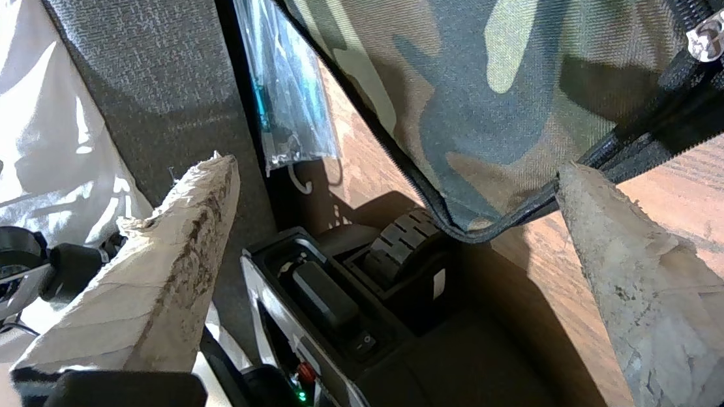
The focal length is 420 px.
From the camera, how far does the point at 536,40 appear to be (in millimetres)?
190

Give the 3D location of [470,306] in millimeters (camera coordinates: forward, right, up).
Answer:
(542, 139, -132)

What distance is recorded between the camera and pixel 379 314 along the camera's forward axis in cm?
44.3

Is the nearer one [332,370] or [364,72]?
[364,72]

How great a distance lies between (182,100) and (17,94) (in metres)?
0.21

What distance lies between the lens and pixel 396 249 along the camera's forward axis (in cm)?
51.0

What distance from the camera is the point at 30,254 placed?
0.56m

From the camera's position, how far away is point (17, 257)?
0.55m

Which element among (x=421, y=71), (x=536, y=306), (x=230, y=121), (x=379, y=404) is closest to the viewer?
(x=421, y=71)

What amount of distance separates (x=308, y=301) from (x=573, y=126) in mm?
345

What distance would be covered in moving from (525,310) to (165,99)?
60.6 centimetres

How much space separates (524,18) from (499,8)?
1.3 cm

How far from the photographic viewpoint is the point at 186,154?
71.7 centimetres

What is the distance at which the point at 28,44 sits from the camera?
53.0cm

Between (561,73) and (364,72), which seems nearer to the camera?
(561,73)

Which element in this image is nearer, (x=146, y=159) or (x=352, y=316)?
(x=352, y=316)

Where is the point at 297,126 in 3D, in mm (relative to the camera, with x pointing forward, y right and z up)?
(727, -110, 132)

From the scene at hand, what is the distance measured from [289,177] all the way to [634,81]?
0.81 meters

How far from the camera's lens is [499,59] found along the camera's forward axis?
0.21 meters

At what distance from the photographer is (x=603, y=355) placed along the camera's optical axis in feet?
1.52

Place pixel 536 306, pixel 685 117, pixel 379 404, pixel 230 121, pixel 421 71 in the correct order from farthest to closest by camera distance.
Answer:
pixel 230 121
pixel 536 306
pixel 379 404
pixel 421 71
pixel 685 117

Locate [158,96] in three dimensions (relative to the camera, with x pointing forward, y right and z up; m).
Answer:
(0.647, -0.313, 0.164)

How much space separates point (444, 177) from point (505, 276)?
1.002 ft
